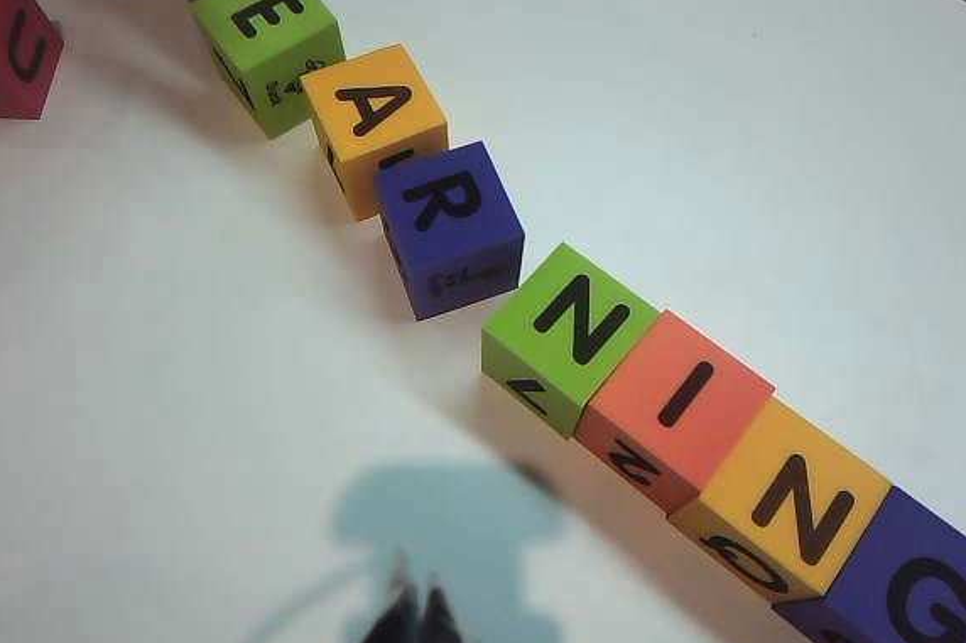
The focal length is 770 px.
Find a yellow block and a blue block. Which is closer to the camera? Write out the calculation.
Yellow block: at (791, 500), depth ≈ 27.3 cm
Blue block: at (453, 226), depth ≈ 31.5 cm
Depths: 27.3 < 31.5
Closer: yellow block
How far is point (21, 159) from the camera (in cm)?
38.4
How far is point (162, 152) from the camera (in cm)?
38.7
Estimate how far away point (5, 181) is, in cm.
37.8
